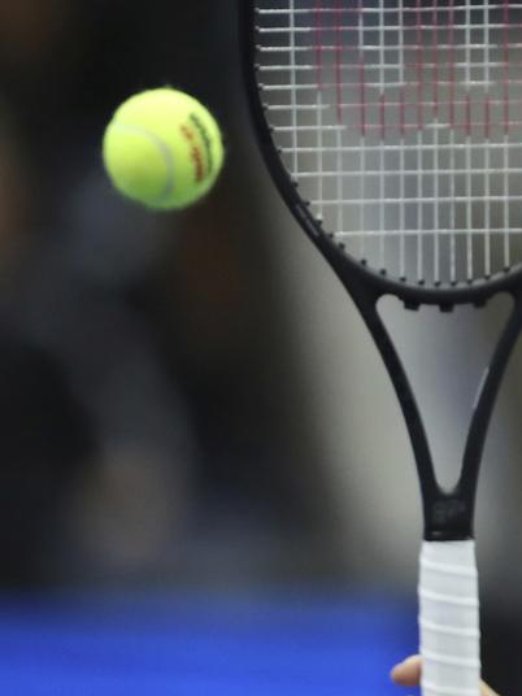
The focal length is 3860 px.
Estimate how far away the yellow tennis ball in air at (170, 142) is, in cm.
609.8
